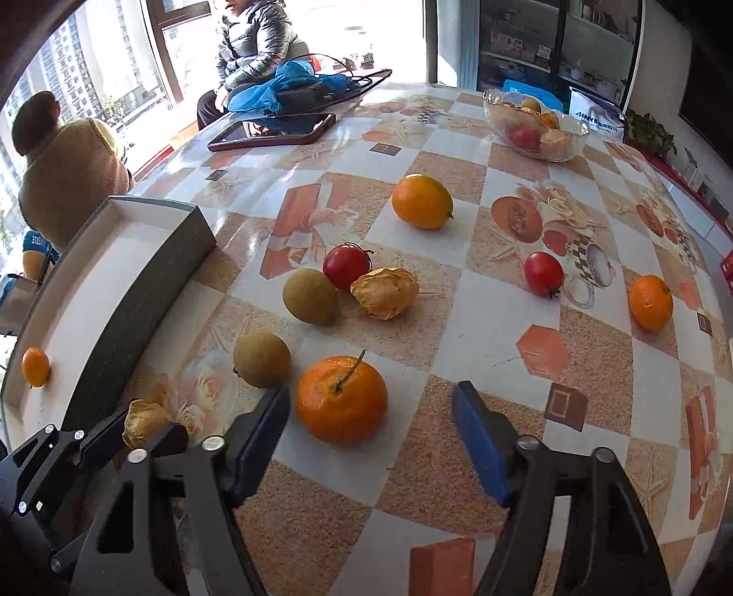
**which is deeper the surface at (287,219) or the stemmed mandarin at (341,399)
A: the surface at (287,219) B: the stemmed mandarin at (341,399)**
A

**How much distance separates the camera from the surface at (368,194)?
A: 92 cm B: 19 cm C: 200 cm D: 42 cm**
B

**Which one is more in the foreground, the surface at (589,343) or the surface at (529,464)?
A: the surface at (529,464) B: the surface at (589,343)**
A

